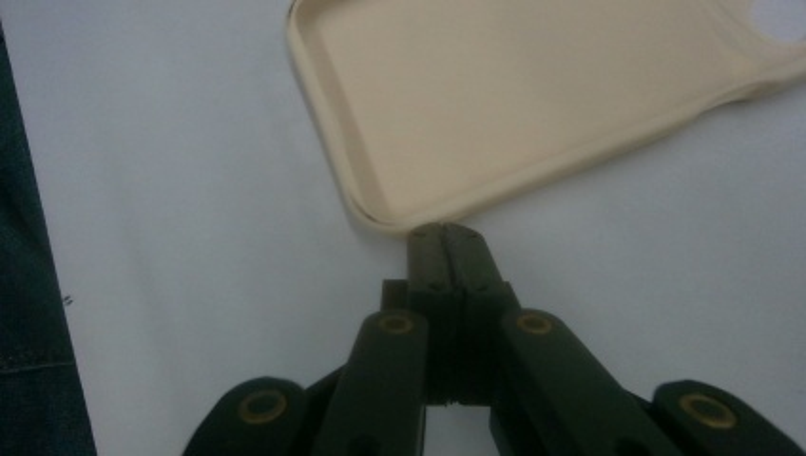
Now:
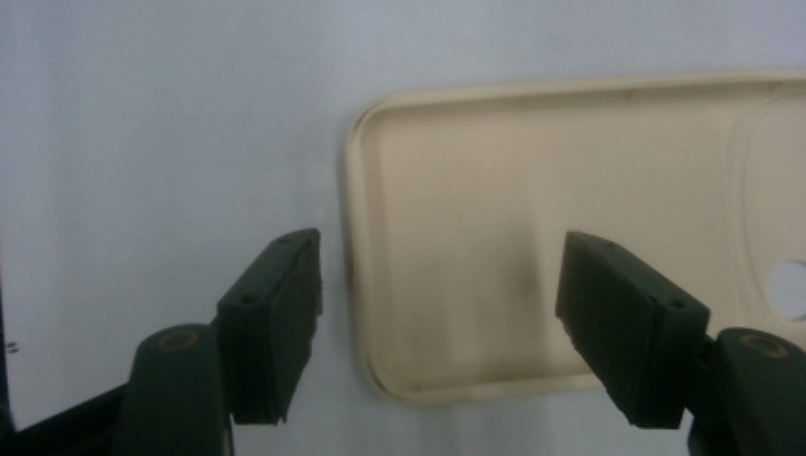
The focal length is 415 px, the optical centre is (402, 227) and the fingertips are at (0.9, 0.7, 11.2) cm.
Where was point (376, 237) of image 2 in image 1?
[341, 115]
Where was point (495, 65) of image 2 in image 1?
out of view
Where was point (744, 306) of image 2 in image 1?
[733, 48]
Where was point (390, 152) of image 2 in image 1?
[332, 37]
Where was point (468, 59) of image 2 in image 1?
out of view
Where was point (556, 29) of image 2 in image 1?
out of view
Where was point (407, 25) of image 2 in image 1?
out of view
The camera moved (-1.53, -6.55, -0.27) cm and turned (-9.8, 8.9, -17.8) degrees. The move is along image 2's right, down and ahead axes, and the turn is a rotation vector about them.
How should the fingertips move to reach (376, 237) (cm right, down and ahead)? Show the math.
Same point in image 1: (341, 115)
Lens distortion: small
Corrected for the turn = (341, 115) rotated by (9.8, -8.9, 17.8) degrees = (321, 5)
Disparity in y = 5 − 237 = -232 px
Pixels from centre = 5 − 227 = -222 px
Depth = (focal length × move down − pixels from centre × move ahead) / disparity = (415 × (-6.55) − (-222) × (-0.27)) / (-232) = (-2718.25 − 59.94) / (-232) = -2778.19 / (-232) = 12.0 cm
Right of the camera = (x − centre x) × depth / focal length = (376 − 402) × 12.0 / 415 = -0.8 cm
Down from the camera = (y − centre y) × depth / focal length = (237 − 227) × 12.0 / 415 = 0.3 cm
Offset = (right, down, depth) − fingertips = (-0.8, 0.3, 12.0) − (0.9, 0.7, 11.2) = (-1.7, -0.4, 0.8) cm
Between the fingers? maybe
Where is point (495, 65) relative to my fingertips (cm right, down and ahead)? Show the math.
Same point in image 1: out of view, so can't triangulate
Estimated depth ≈ 12.0 cm
Right of the camera = (x − centre x) × depth / focal length = (495 − 402) × 12.0 / 415 = 2.7 cm
Down from the camera = (y − centre y) × depth / focal length = (65 − 227) × 12.0 / 415 = -4.7 cm
Offset = (right, down, depth) − fingertips = (2.7, -4.7, 12.0) − (0.9, 0.7, 11.2) = (1.8, -5.4, 0.8) cm
Between the fingers? no
